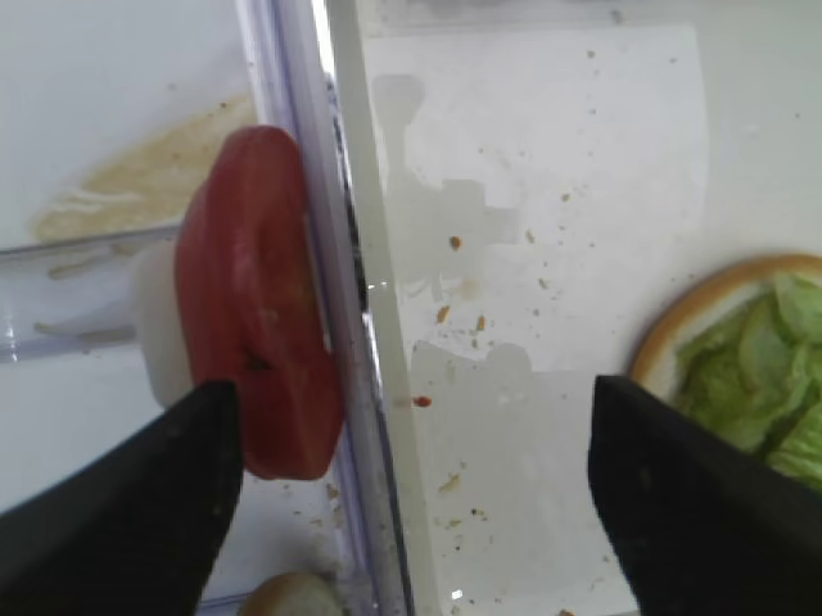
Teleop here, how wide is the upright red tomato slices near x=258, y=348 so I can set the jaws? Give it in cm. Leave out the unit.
3.4

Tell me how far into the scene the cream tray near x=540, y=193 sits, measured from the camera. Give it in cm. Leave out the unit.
19.6

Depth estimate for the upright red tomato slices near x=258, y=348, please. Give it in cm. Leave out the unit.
13.9

